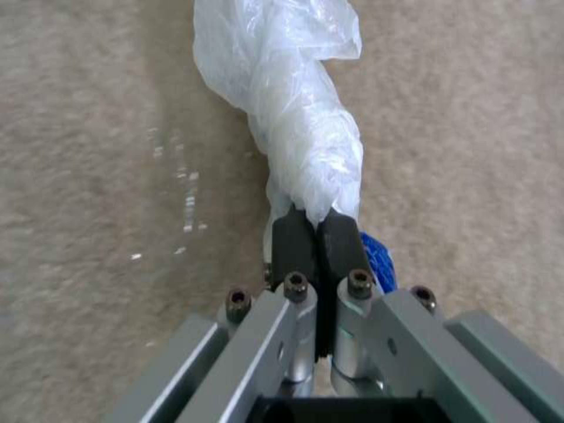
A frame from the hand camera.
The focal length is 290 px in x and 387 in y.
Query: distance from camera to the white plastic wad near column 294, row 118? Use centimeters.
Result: Maybe 12.3 cm.
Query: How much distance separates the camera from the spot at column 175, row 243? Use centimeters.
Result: 12.2 cm or so.
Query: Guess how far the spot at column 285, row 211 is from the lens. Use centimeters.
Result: The spot at column 285, row 211 sits about 13.0 cm away.
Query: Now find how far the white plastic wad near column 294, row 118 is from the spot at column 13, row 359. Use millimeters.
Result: Best guess: 119 mm.
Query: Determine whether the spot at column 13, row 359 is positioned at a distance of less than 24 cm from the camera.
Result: yep
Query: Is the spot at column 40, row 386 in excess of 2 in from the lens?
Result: yep
